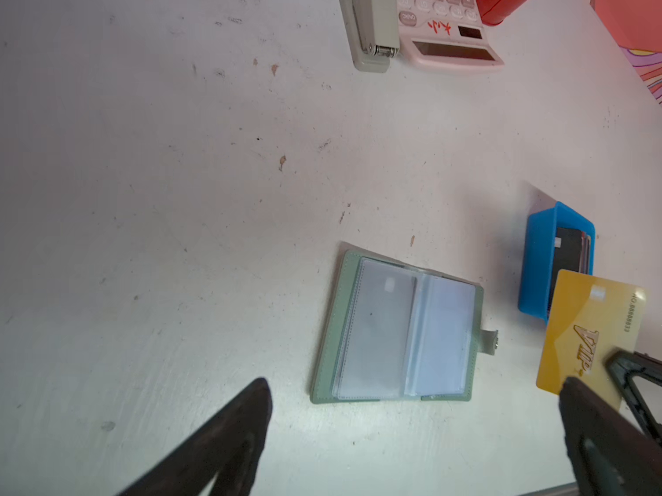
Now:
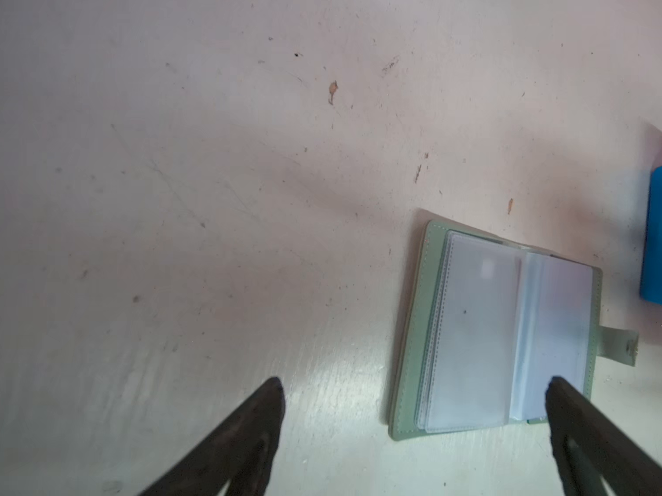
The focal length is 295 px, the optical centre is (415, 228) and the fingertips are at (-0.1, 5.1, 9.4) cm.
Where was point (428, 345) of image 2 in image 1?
[342, 337]
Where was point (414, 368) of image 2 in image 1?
[331, 353]
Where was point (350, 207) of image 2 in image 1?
[290, 240]
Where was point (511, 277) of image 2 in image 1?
[408, 291]
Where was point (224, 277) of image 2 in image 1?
[197, 285]
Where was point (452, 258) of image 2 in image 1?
[363, 276]
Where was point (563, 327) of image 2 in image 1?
[449, 329]
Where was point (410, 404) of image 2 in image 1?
[327, 379]
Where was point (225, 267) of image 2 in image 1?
[199, 278]
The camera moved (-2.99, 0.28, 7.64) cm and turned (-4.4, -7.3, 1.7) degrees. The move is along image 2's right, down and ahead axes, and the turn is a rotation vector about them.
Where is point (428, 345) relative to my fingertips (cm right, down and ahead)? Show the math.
Match in image 1: (342, 337)
Lens distortion: small
Without the rotation = (342, 337) rotated by (4.4, 7.3, -1.7) degrees = (385, 311)
Shift in x = 385 - 428 = -43 px
Pixels from centre = 385 - 415 = -30 px
Depth = (focal length * move right - pixels from centre * move ahead) / shift = (295 * (-2.99) - (-30) * 7.64) / (-43) = (-882.05 - (-229.2)) / (-43) = -652.85 / (-43) = 15.2 cm
Right of the camera ~ 0.7 cm
Down from the camera ~ 5.6 cm
From the fingertips = (right, down, depth) - fingertips = (0.7, 5.6, 15.2) - (-0.1, 5.1, 9.4) = (0.8, 0.5, 5.8) cm
Would closing now pinch that exact spot? no
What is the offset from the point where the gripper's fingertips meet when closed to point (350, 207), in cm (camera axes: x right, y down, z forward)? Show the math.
Match in image 1: (290, 240)
Lens distortion: small
Without the rotation = (290, 240) rotated by (4.4, 7.3, -1.7) degrees = (332, 220)
Shift in x = 332 - 350 = -18 px
Pixels from centre = 332 - 415 = -83 px
Depth = (focal length * move right - pixels from centre * move ahead) / shift = (295 * (-2.99) - (-83) * 7.64) / (-18) = (-882.05 - (-634.12)) / (-18) = -247.93 / (-18) = 13.8 cm
Right of the camera = (x - centre x) * depth / focal length = (350 - 415) * 13.8 / 295 = -3.0 cm
Down from the camera = (y - centre y) * depth / focal length = (207 - 228) * 13.8 / 295 = -1.0 cm
From the fingertips = (right, down, depth) - fingertips = (-3.0, -1.0, 13.8) - (-0.1, 5.1, 9.4) = (-2.9, -6.1, 4.4) cm
Would closing now pinch that exact spot? no
